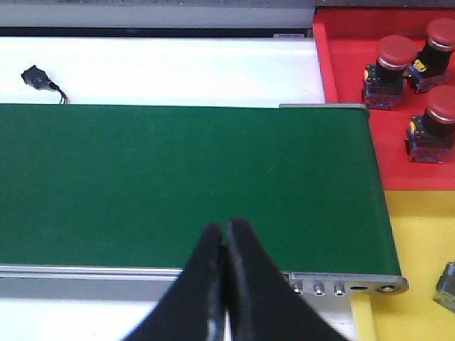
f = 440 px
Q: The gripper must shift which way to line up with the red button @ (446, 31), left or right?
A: right
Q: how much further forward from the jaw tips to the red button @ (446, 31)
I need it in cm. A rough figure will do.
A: 35 cm
